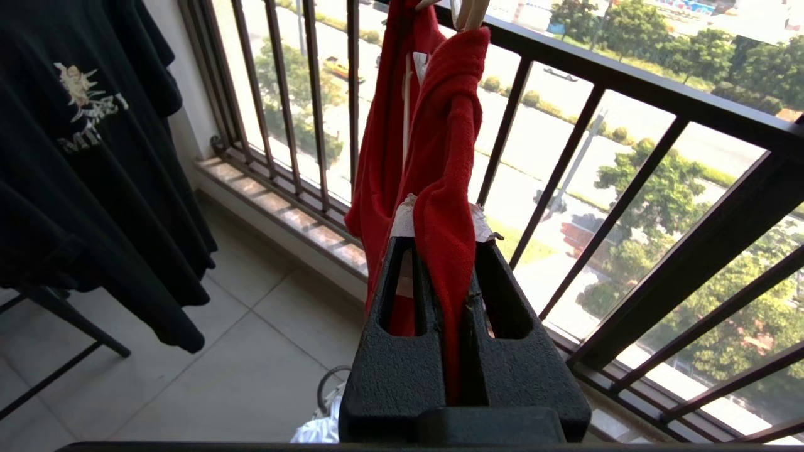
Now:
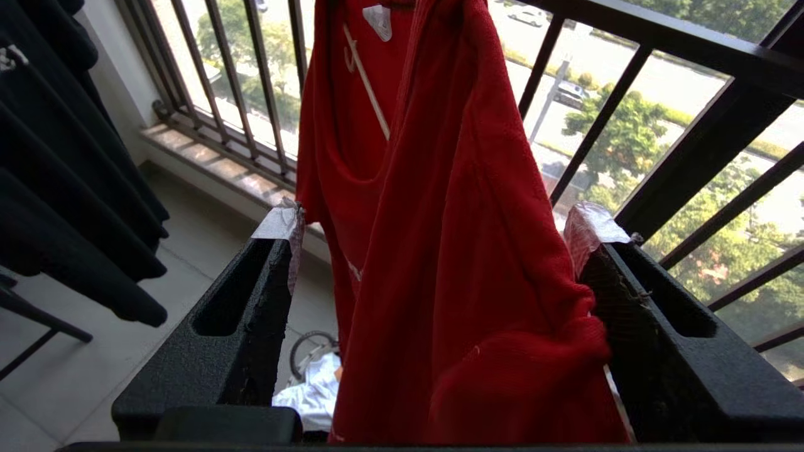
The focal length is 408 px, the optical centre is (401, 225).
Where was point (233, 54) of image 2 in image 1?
[291, 99]
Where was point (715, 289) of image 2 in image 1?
[759, 360]
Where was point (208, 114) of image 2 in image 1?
[261, 151]
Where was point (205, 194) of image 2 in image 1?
[248, 225]
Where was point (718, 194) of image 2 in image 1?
[761, 259]
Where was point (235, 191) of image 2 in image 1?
[277, 223]
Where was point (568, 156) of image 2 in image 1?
[600, 208]
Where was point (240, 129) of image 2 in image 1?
[288, 167]
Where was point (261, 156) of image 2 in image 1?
[305, 193]
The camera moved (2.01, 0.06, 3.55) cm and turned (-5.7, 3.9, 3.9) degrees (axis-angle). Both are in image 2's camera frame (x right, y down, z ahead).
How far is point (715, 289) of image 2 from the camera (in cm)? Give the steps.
Same point in image 1: (759, 360)
Lens distortion: small
Without the rotation = (759, 360) rotated by (5.7, -3.9, -3.9) degrees = (711, 289)
Shift in x = 711 − 715 = -4 px, too small to triangulate
Estimated depth ≈ 82.6 cm
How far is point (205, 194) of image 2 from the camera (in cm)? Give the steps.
Same point in image 1: (248, 225)
Lens distortion: small
Without the rotation = (248, 225) rotated by (5.7, -3.9, -3.9) degrees = (214, 195)
Shift in x = 214 − 205 = 9 px, too small to triangulate
Estimated depth ≈ 165.3 cm
